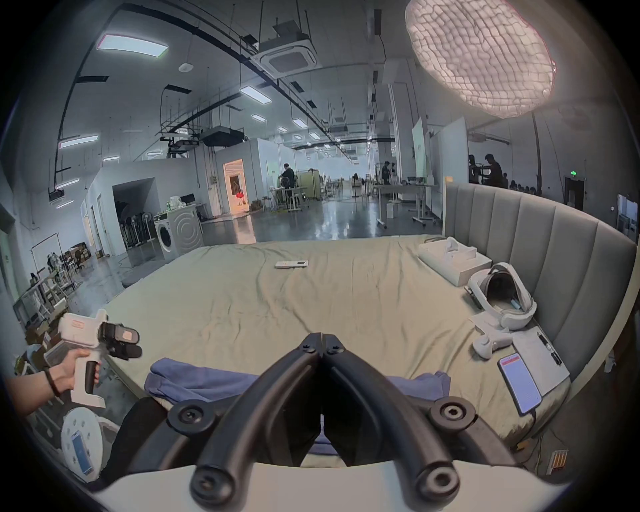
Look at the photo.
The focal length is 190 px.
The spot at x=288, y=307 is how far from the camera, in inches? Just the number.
23.3
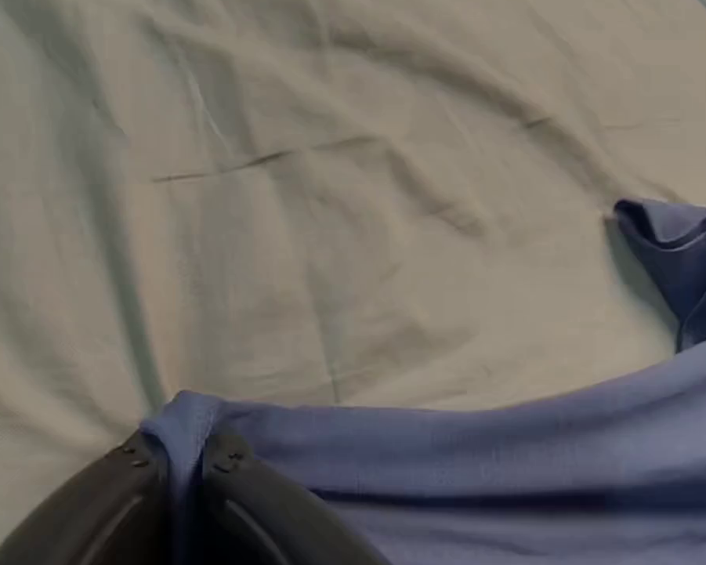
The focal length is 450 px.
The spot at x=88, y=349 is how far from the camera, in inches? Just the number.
3.7
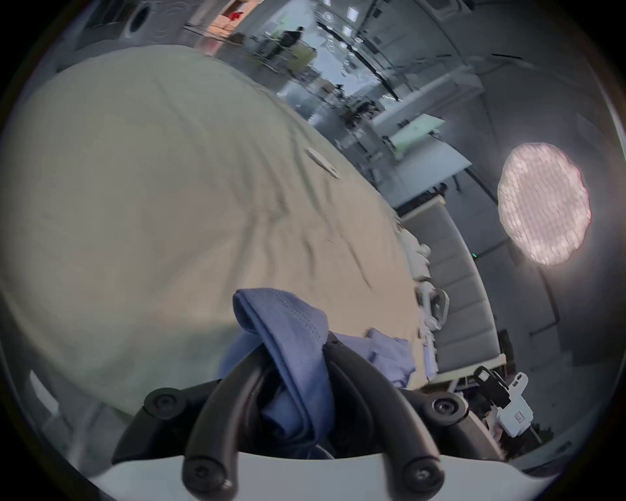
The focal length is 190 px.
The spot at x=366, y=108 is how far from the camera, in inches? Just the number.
196.1
